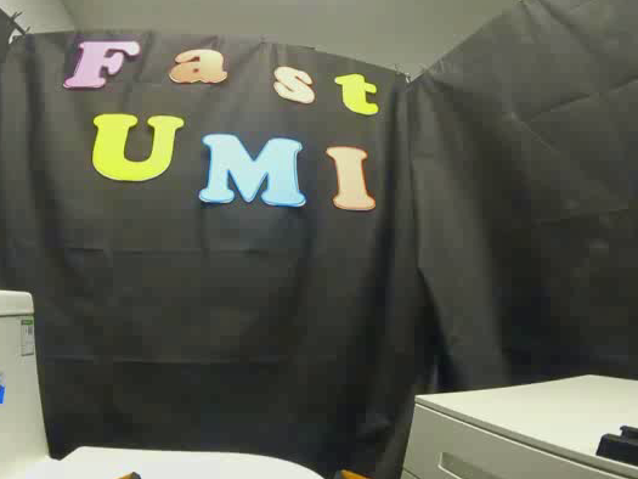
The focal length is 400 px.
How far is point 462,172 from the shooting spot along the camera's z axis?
124.3cm

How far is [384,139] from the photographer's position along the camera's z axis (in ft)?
4.849

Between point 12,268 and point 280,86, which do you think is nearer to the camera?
point 12,268

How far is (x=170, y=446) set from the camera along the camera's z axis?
2.970 ft

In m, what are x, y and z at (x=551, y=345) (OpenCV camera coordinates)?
(0.592, 0.264, 0.844)

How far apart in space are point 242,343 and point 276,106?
95.2 cm

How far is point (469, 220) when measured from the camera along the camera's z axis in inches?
45.65

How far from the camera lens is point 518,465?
28.4 cm

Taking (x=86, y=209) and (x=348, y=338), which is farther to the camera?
(x=348, y=338)

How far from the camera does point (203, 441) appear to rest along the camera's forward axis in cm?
94.8

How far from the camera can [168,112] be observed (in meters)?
1.219

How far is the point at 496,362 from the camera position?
3.132 ft

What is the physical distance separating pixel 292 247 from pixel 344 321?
31.1cm

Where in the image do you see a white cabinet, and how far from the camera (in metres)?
[555, 454], 0.249 metres

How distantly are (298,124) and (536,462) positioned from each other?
1.347 meters

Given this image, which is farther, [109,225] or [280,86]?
[280,86]

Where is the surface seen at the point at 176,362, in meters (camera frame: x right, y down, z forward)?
(-0.384, 0.379, 0.981)

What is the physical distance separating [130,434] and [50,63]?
1482 mm
